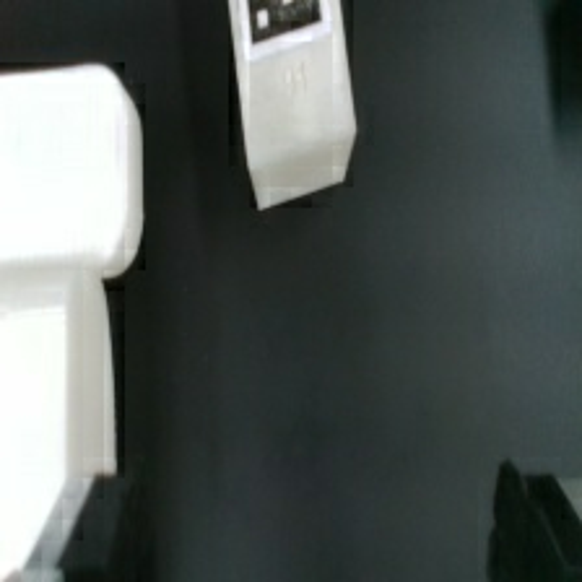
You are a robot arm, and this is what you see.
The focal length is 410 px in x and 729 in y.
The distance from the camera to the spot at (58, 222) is 4.7 inches.
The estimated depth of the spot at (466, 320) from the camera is 5.5 inches.
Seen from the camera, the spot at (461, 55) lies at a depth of 5.7 inches.
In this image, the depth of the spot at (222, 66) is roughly 5.7 inches.
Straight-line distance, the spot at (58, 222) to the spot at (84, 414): 1.3 inches.
